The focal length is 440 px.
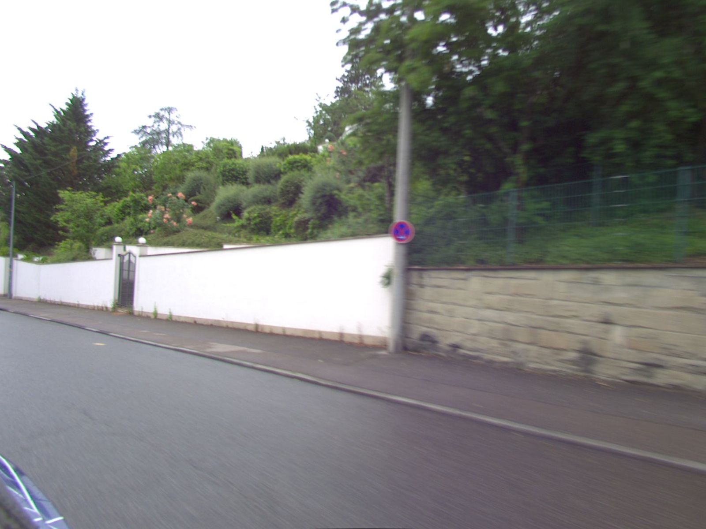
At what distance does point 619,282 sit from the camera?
6.12 m

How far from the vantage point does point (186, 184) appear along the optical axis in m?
29.5

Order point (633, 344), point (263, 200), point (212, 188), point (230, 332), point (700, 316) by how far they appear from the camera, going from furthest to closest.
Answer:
1. point (212, 188)
2. point (263, 200)
3. point (230, 332)
4. point (633, 344)
5. point (700, 316)

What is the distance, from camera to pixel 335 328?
10.1 m

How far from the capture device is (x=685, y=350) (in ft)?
18.1

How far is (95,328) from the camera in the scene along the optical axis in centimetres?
1374

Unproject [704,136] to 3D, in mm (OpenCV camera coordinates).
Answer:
(6699, -2367, 8169)

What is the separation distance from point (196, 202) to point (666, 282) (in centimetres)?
2354

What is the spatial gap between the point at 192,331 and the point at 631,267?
35.6 feet

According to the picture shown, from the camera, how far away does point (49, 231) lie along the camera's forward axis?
108 ft

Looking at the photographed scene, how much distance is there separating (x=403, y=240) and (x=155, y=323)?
1004cm

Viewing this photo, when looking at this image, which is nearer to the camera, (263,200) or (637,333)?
(637,333)

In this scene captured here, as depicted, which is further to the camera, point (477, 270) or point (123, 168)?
point (123, 168)

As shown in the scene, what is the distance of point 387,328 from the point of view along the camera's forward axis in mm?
9097

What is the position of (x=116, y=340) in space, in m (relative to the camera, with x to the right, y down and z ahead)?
(-6.01, 1.87, 11.40)

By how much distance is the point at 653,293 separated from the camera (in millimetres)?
5817

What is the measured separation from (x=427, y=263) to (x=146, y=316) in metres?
12.5

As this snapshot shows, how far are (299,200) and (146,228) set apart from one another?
431 inches

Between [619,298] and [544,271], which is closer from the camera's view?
[619,298]

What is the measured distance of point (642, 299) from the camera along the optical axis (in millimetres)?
5896

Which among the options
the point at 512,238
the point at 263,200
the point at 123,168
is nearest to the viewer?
the point at 512,238

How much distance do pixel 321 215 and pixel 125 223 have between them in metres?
15.7

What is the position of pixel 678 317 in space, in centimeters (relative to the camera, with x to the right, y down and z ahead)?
(430, 68, 567)
